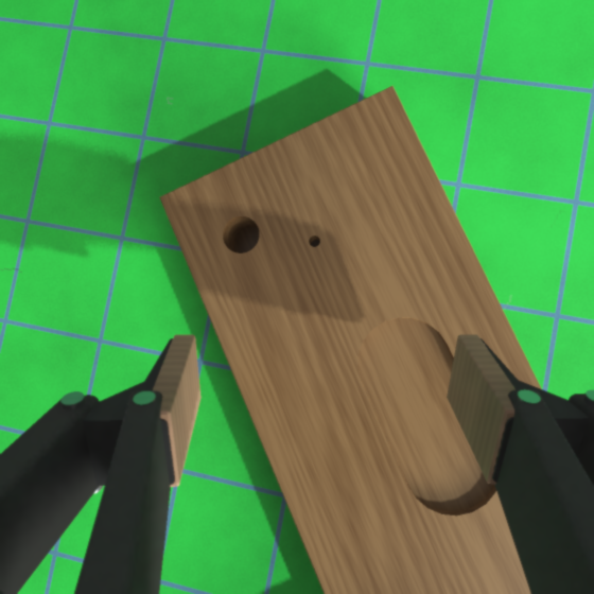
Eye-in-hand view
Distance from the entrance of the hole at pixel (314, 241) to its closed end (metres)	0.008 metres
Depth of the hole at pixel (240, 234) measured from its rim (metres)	0.019 metres
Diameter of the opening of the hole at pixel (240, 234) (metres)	0.014 metres
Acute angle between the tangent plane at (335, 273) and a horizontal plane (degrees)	0°
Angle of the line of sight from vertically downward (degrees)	8°
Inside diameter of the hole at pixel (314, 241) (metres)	0.004 metres
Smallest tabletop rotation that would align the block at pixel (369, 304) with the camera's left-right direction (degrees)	66°
